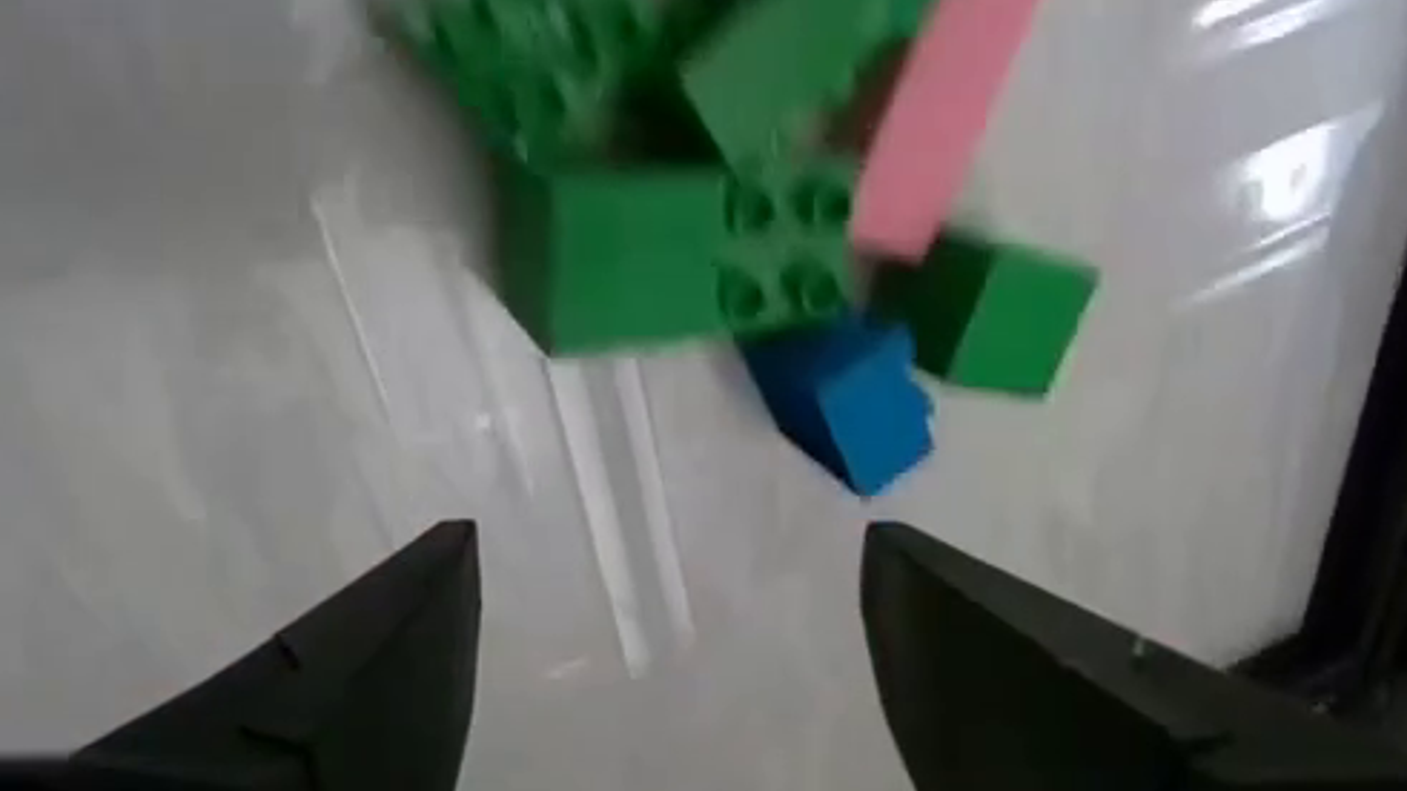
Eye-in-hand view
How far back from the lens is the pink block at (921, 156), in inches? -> 7
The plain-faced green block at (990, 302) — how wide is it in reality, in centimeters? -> 3
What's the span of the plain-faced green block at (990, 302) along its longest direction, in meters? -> 0.04
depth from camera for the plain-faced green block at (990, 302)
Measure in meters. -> 0.18
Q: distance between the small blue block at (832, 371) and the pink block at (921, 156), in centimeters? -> 4
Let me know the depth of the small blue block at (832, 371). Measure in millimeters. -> 180
